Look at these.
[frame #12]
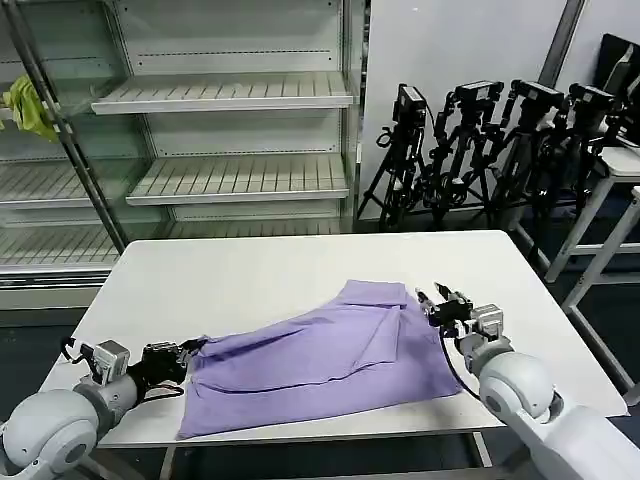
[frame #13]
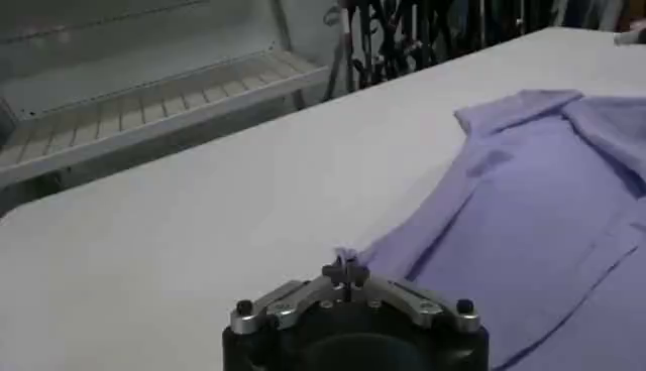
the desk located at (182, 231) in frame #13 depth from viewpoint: 396 mm
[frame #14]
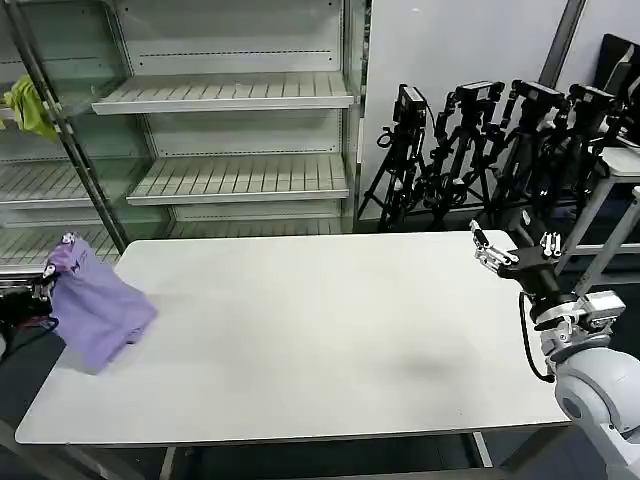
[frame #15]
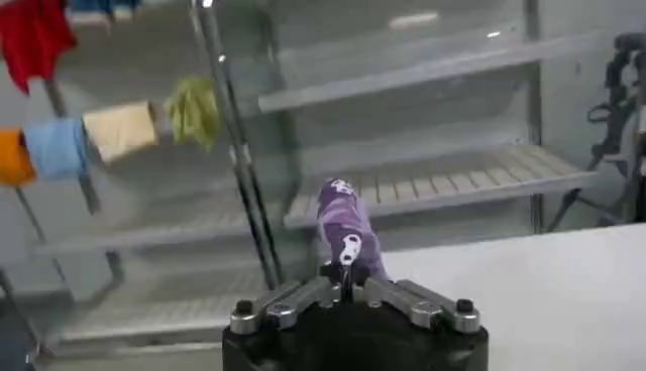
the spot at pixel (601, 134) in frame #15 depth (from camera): 1182 mm
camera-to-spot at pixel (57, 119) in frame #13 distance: 992 mm
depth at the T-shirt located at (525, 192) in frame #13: 358 mm
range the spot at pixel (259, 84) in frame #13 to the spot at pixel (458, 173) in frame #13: 766 mm
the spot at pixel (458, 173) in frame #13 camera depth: 386 mm
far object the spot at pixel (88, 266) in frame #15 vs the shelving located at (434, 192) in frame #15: the spot at pixel (88, 266) in frame #15
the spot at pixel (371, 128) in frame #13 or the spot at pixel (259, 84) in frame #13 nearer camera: the spot at pixel (371, 128) in frame #13
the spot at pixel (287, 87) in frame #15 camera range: 1282 mm
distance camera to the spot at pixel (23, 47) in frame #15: 1019 mm
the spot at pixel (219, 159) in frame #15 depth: 1397 mm
